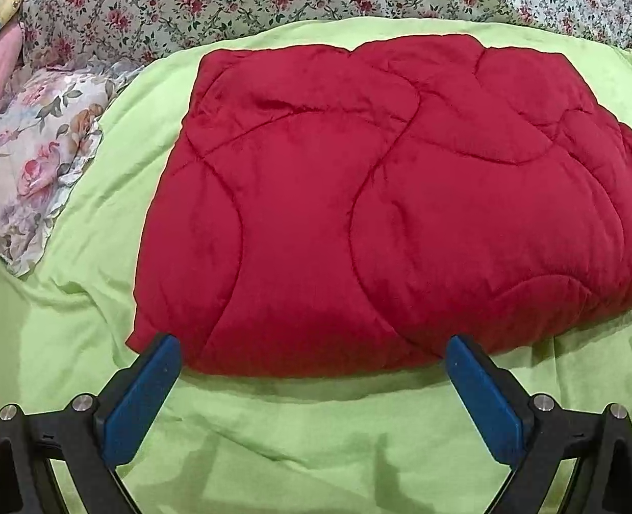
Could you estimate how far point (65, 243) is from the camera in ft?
0.997

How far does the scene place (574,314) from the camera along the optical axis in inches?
6.06

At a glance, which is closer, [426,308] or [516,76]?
[426,308]

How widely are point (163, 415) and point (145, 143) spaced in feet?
1.106

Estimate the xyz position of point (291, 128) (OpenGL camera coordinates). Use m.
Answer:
(-0.017, 0.089, -0.205)

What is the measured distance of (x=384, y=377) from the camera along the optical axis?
0.202m

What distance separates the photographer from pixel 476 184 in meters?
0.161

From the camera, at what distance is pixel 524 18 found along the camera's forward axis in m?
0.390

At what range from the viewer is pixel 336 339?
0.524 feet

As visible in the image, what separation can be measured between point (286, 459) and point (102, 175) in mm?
401

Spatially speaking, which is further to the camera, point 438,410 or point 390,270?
point 438,410

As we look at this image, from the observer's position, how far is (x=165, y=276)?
0.564 ft

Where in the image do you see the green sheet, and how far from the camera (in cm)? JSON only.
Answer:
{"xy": [277, 461], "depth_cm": 18.4}

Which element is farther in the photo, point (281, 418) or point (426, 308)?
point (281, 418)

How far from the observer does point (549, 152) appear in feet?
0.551

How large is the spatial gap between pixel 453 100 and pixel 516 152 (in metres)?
0.065

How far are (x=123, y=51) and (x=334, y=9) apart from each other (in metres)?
0.397

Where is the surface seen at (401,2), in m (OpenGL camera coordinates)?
(0.153, 0.445, -0.408)
